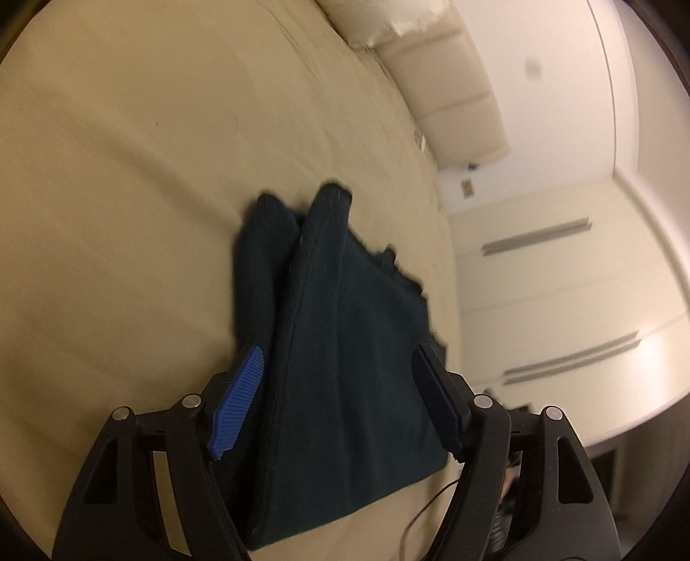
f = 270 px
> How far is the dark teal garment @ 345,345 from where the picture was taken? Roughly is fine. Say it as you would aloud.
Nine inches
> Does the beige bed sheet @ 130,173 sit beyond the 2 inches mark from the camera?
Yes
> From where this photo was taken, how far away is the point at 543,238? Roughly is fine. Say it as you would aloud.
Sixty-three inches
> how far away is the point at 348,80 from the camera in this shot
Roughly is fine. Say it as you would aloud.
Nineteen inches
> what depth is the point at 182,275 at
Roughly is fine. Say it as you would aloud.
Five inches
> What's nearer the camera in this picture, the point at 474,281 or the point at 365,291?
The point at 365,291
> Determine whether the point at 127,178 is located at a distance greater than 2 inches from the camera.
Yes
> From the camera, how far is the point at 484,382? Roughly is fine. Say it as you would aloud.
Fifty-five inches
